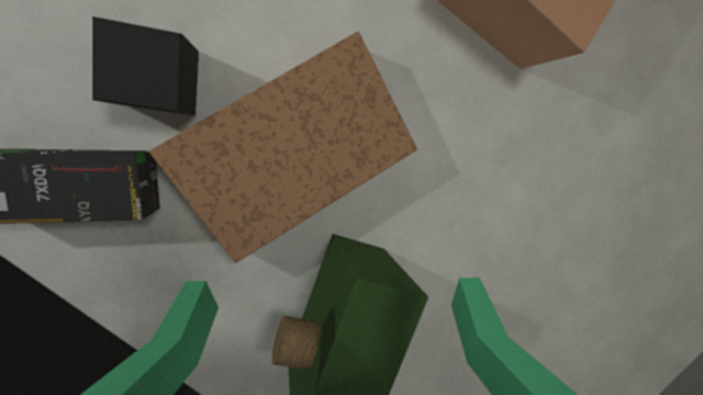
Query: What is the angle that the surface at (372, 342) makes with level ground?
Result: Approx. 0°
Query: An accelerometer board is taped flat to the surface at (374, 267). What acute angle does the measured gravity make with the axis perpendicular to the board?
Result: Approx. 90°
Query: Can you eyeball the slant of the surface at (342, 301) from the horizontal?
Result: Approx. 89°
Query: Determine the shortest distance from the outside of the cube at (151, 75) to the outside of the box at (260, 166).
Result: Approx. 7 mm
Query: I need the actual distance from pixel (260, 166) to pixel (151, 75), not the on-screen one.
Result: Approx. 70 mm
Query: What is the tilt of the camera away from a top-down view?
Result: Approx. 17°
